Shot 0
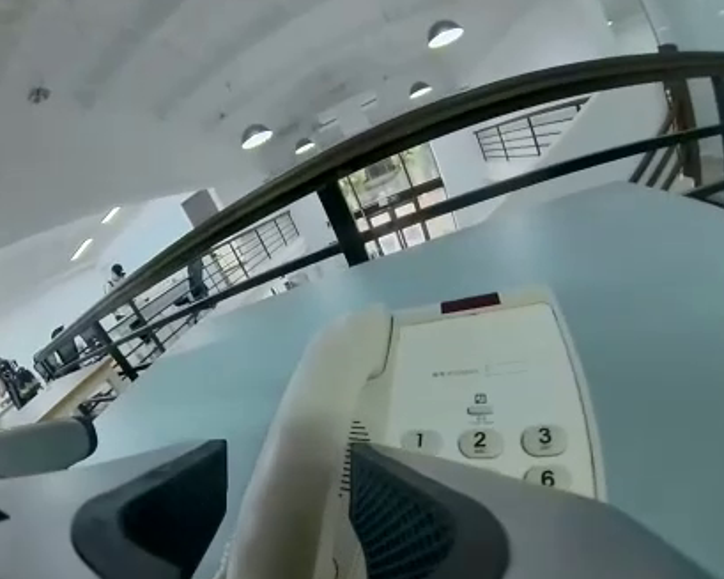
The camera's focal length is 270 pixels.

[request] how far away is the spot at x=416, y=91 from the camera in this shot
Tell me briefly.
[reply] Somewhere near 17.1ft.
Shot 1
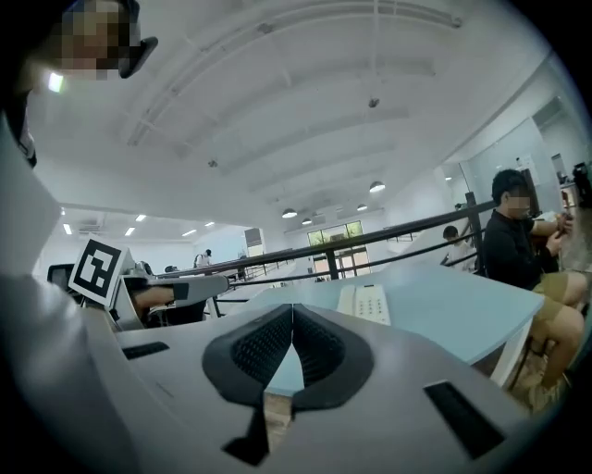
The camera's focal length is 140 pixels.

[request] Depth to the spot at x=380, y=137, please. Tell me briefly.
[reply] Looks like 10.6ft.
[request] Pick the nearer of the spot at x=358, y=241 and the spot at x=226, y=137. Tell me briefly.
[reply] The spot at x=358, y=241, it seems.
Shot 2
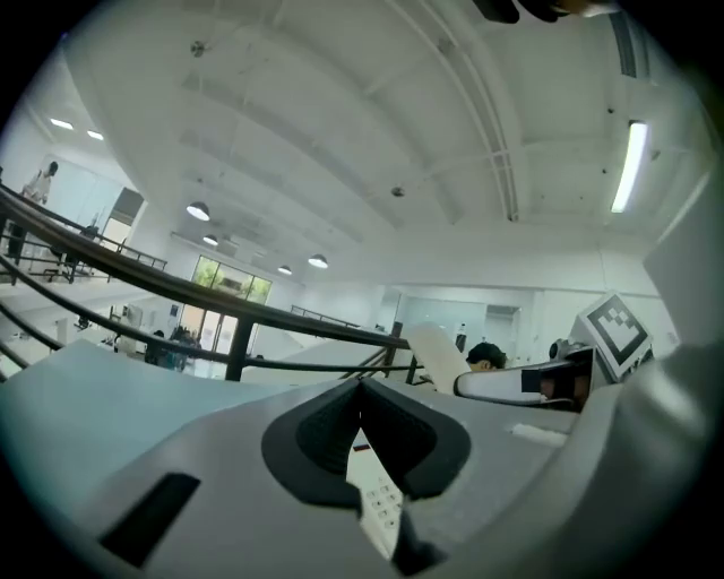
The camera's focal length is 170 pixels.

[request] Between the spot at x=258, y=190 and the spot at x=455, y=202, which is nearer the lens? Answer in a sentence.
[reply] The spot at x=455, y=202 sits closer.
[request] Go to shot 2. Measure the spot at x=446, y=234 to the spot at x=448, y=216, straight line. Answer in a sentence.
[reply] I'd say 1.3ft.
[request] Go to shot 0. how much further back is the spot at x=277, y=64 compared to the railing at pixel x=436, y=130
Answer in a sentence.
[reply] My estimate is 10.5ft.
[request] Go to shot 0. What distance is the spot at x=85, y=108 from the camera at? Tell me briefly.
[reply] Maybe 6.3ft.
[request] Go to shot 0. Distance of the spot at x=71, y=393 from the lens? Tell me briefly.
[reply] Roughly 2.1ft from the viewpoint.
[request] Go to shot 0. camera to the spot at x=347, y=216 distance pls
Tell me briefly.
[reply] About 2.3ft from the camera.
